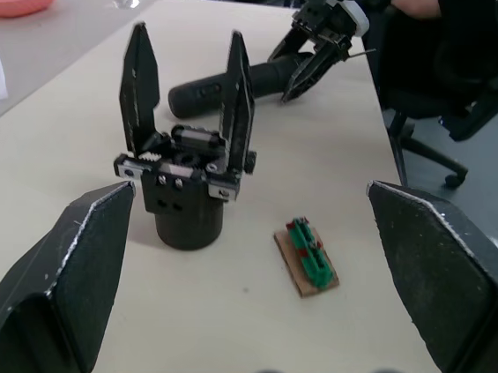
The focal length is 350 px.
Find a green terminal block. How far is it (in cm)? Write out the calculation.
Pixel: (319, 273)
Edge pixels: (294, 219), (325, 286)
Apparent span = sqrt((325 - 294)^2 + (286 - 219)^2) = 74 px
True span ≈ 4.7 cm
Distance = focal length * true span / apparent span = 350 * 4.7 / 74 = 22.2 cm
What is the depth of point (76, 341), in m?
0.063
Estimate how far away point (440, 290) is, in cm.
6.9
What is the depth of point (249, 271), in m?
0.222
